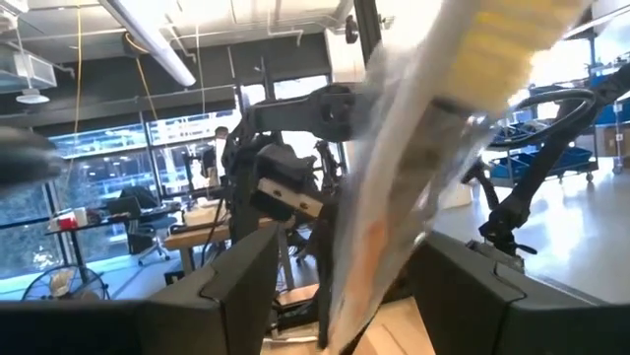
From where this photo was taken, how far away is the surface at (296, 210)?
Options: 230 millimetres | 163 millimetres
230 millimetres
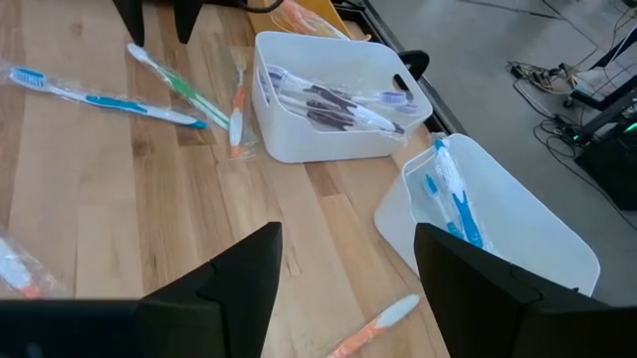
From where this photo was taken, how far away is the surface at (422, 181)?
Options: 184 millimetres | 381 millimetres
381 millimetres
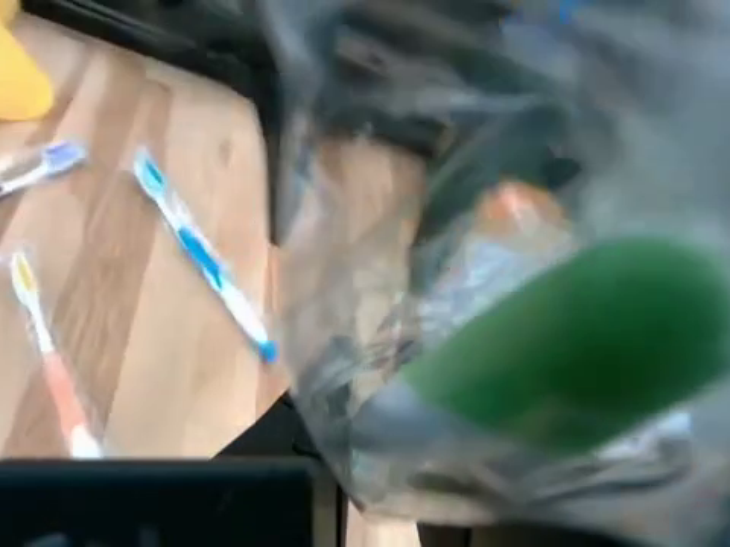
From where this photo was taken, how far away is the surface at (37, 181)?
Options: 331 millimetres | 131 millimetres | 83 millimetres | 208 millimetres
331 millimetres
